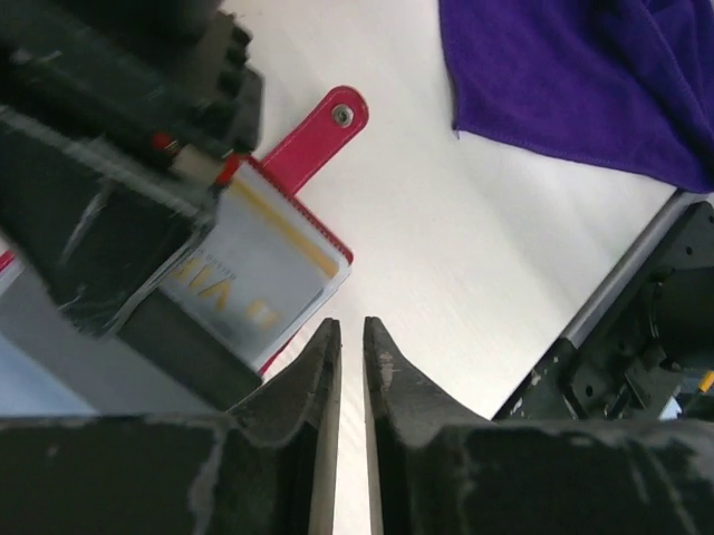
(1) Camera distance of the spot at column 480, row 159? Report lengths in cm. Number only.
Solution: 27.4
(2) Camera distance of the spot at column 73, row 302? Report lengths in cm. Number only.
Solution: 14.3
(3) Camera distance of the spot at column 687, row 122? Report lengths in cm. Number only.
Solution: 33.7
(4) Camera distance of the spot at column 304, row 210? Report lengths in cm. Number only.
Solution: 21.4
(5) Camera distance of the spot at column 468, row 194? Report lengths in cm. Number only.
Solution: 26.7
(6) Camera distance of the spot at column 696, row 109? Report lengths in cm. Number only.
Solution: 33.3
